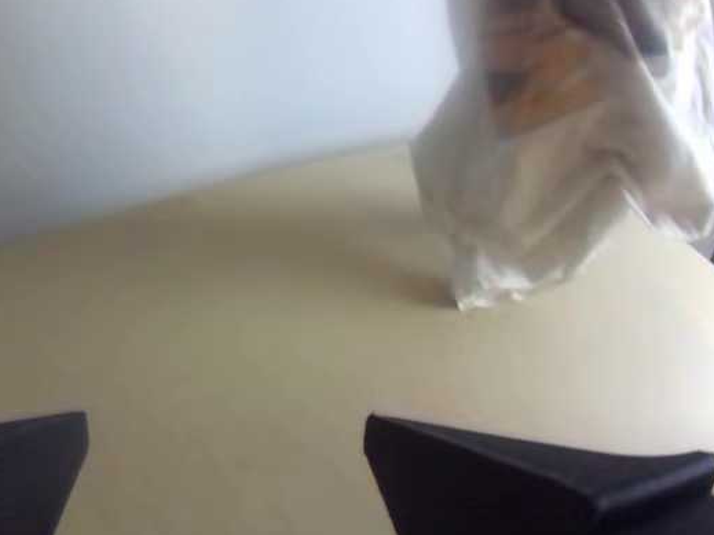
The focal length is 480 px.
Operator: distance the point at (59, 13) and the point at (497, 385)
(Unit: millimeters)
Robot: 568 mm.
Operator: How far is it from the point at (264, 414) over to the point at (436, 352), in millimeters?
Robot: 141 mm.
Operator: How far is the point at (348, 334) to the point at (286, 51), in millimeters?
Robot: 447 mm.
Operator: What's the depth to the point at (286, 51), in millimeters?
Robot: 620 mm.
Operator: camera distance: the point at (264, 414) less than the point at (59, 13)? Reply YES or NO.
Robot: YES.
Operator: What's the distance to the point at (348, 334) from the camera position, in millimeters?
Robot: 364 mm.
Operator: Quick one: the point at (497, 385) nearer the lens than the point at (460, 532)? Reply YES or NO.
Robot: NO.
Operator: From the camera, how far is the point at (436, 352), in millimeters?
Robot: 360 mm.
